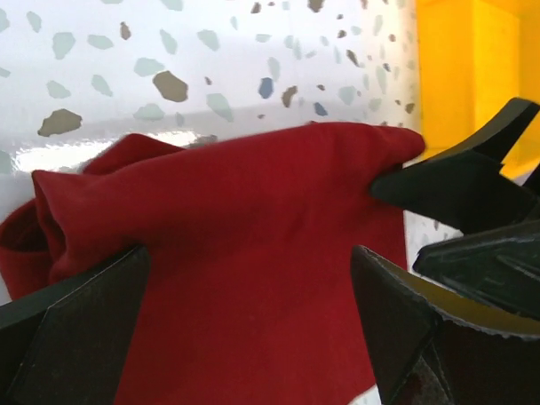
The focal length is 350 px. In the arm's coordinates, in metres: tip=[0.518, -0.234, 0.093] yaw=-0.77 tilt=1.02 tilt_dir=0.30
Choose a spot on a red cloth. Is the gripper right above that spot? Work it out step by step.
Red cloth: pixel (250, 223)
Spot straight below the gripper: (208, 242)
Error right in the picture ≈ 0.025 m
Error up in the picture ≈ 0.009 m
Picture right, in the arm's axes = (cos(yaw), sin(yaw)) = (cos(-0.77), sin(-0.77)) = (0.718, -0.696)
Picture up, in the arm's axes = (-sin(yaw), cos(yaw)) = (0.696, 0.718)
Move = error right × picture right + error up × picture up = 0.025 × (0.718, -0.696) + 0.009 × (0.696, 0.718) = (0.024, -0.011) m
Target = tip + move = (0.518, -0.234) + (0.024, -0.011) = (0.542, -0.245) m
Length of the move = √(0.024² + (-0.011)²) = 0.026 m
Lined up (within 0.02 m)? 0.026 ≥ 0.02, so no
